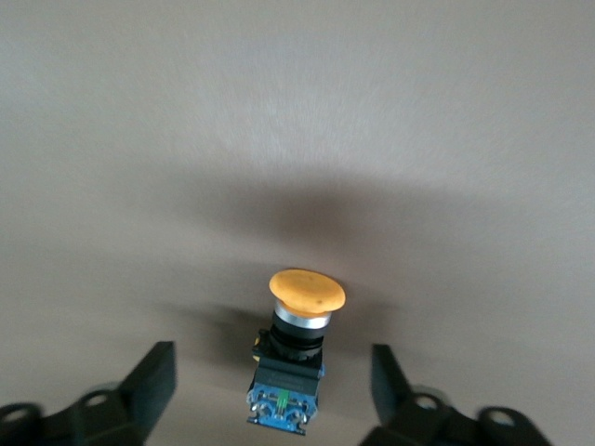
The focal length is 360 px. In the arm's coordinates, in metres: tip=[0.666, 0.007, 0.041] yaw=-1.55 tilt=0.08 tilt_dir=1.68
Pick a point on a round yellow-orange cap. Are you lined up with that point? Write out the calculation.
Round yellow-orange cap: pixel (307, 292)
Where the gripper would land: (281, 336)
Offset right in the image ~ 0.013 m
Offset up in the image ~ 0.023 m
Image right, in the arm's axes = (cos(yaw), sin(yaw)) = (cos(-1.55), sin(-1.55)) = (0.021, -1.000)
Image up, in the arm's axes = (-sin(yaw), cos(yaw)) = (1.000, 0.021)
Move = offset right * image right + offset up * image up = 0.013 * (0.021, -1.000) + 0.023 * (1.000, 0.021) = (0.023, -0.013) m
New position = tip + move = (0.666, 0.007) + (0.023, -0.013) = (0.689, -0.006) m
Length of the move = sqrt(0.023**2 + (-0.013)**2) = 0.026 m
Lined up (within 0.02 m)? 0.026 >= 0.02, so no
